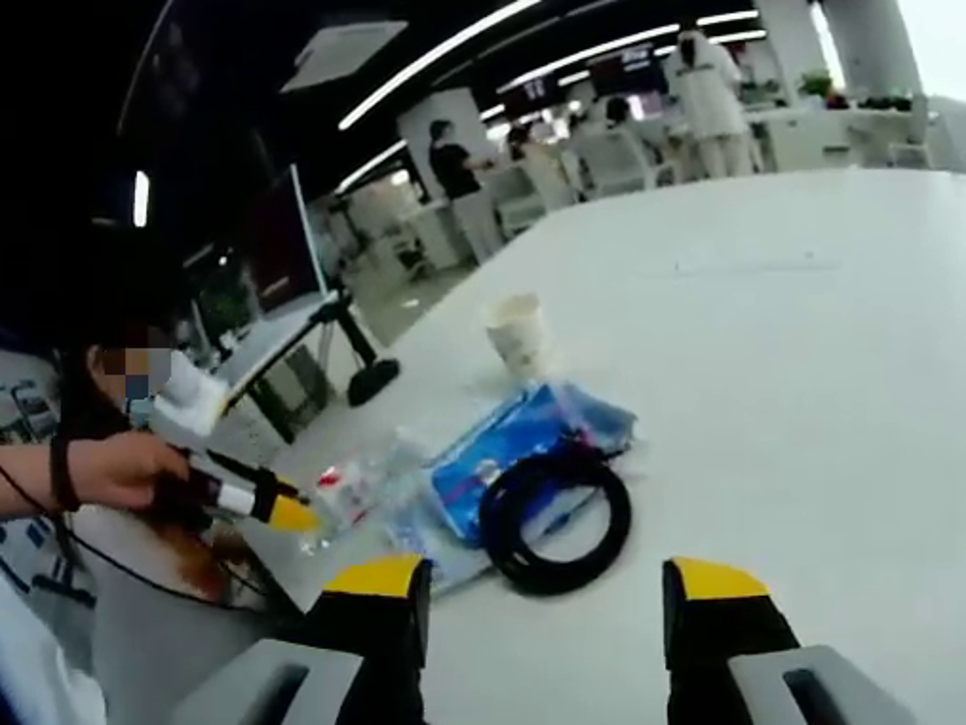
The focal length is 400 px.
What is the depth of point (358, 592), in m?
0.07
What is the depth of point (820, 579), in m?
0.16
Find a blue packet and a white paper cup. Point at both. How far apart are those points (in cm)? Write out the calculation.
Blue packet: at (548, 413), depth ≈ 33.0 cm
White paper cup: at (523, 343), depth ≈ 40.5 cm
Difference in the image plane ≈ 6.7 cm
Depth difference = 40.5 − 33.0 = 7.5 cm
Straight-line distance = √(difference in the image plane² + depth difference²) = √(6.7² + 7.5²) = 10.1 cm
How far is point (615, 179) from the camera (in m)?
2.56
